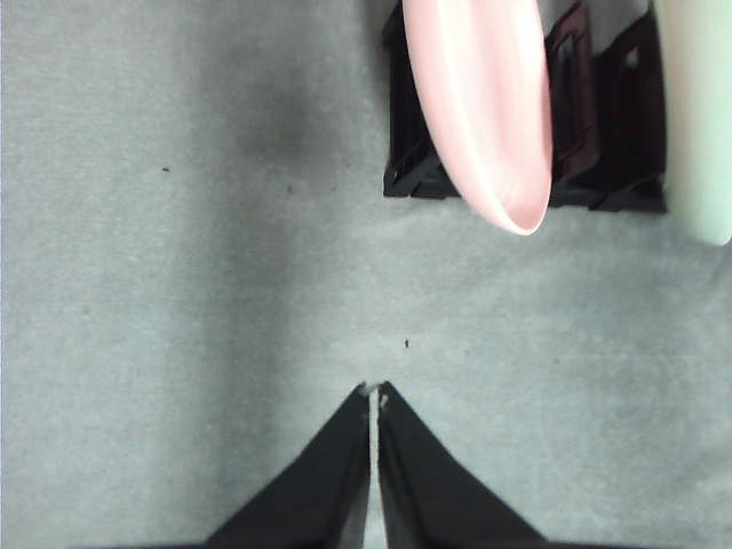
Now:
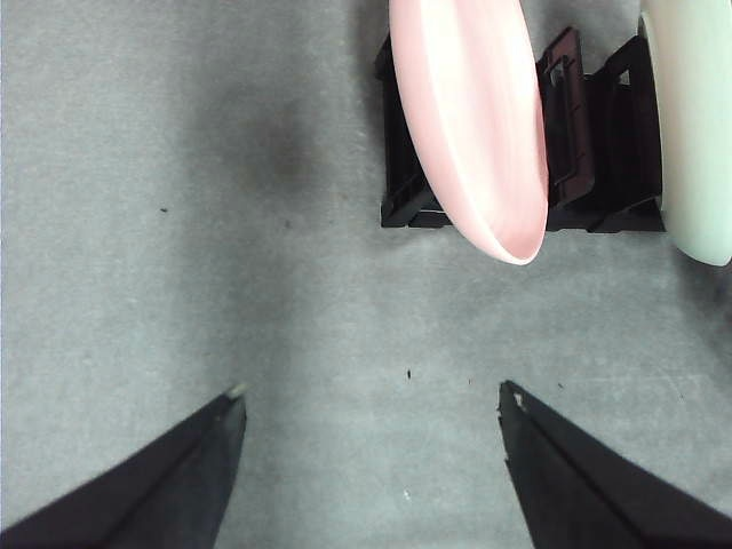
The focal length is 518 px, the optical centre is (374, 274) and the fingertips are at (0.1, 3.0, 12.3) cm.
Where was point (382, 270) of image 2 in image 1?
[383, 239]
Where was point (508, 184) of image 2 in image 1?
[513, 156]
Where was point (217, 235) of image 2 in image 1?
[219, 197]
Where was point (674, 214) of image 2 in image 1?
[675, 195]
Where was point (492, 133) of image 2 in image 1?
[498, 104]
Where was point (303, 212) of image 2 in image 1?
[305, 177]
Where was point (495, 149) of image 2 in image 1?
[501, 121]
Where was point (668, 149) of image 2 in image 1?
[671, 129]
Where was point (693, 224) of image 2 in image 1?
[694, 206]
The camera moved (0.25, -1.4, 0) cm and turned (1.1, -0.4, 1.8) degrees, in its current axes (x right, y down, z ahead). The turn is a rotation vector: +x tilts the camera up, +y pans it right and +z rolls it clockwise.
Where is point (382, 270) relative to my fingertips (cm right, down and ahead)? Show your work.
In image 1: (383, 239)
Lens distortion: small
With the camera's turn undone = (383, 239) rotated by (-1.1, 0.4, -1.8) degrees = (386, 249)
Disparity in y = 249 - 270 = -21 px
Pixels from centre = 249 - 274 = -25 px
Depth = (focal length * move down - pixels from centre * move ahead) / disparity = (518 * (-1.4) - (-25) * 0) / (-21) = (-725.2 - 0) / (-21) = -725.2 / (-21) = 34.5 cm
Right of the camera = (x - centre x) * depth / focal length = (382 - 374) * 34.5 / 518 = 0.5 cm
Down from the camera = (y - centre y) * depth / focal length = (270 - 274) * 34.5 / 518 = -0.3 cm
Offset = (right, down, depth) - fingertips = (0.5, -0.3, 34.5) - (0.1, 3.0, 12.3) = (0.4, -3.3, 22.2) cm
If I closed now, would that point be between the fingertips? no
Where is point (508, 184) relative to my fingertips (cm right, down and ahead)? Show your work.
In image 1: (513, 156)
Lens distortion: small
With the camera's turn undone = (513, 156) rotated by (-1.1, 0.4, -1.8) degrees = (513, 162)
Disparity in y = 162 - 184 = -22 px
Pixels from centre = 162 - 274 = -112 px
Depth = (focal length * move down - pixels from centre * move ahead) / disparity = (518 * (-1.4) - (-112) * 0) / (-22) = (-725.2 - 0) / (-22) = -725.2 / (-22) = 33.0 cm
Right of the camera = (x - centre x) * depth / focal length = (508 - 374) * 33.0 / 518 = 8.5 cm
Down from the camera = (y - centre y) * depth / focal length = (184 - 274) * 33.0 / 518 = -5.7 cm
Offset = (right, down, depth) - fingertips = (8.5, -5.7, 33.0) - (0.1, 3.0, 12.3) = (8.4, -8.7, 20.7) cm
If I closed now, would that point be between the fingertips? no
